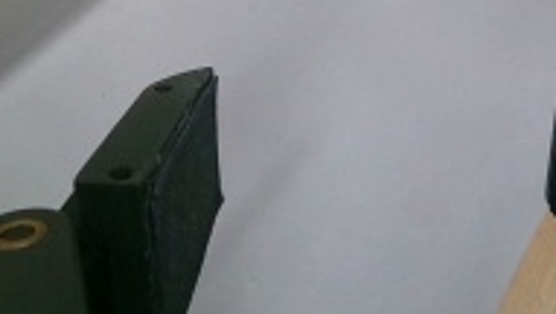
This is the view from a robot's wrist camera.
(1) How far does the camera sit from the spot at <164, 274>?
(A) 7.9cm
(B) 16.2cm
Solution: A
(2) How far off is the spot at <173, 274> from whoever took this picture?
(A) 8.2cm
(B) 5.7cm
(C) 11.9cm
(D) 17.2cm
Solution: A
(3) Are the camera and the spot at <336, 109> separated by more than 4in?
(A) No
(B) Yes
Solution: B
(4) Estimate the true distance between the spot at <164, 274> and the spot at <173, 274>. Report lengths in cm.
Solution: 0.4cm.
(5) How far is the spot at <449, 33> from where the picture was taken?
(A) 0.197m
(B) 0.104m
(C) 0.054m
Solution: A
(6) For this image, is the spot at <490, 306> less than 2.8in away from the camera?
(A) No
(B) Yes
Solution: A
